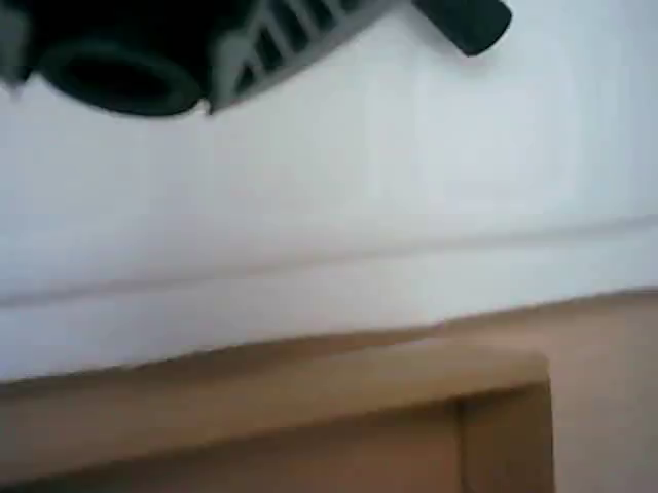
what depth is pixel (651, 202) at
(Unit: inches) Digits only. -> 8.5
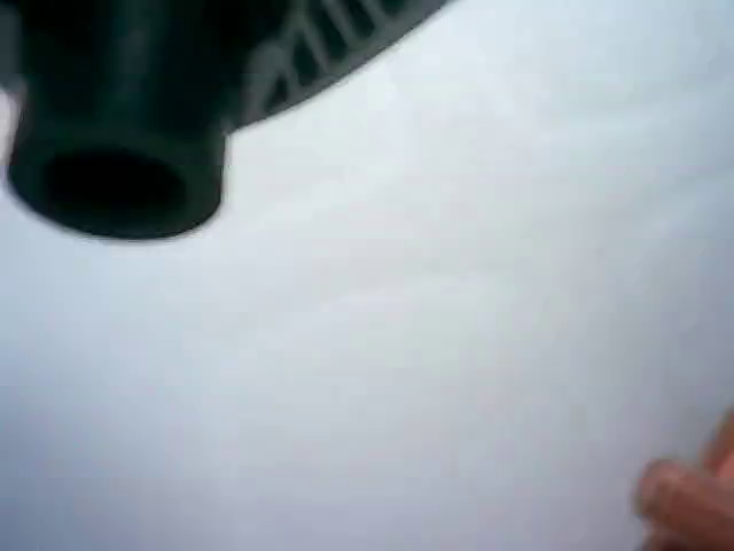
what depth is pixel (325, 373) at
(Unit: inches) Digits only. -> 8.2
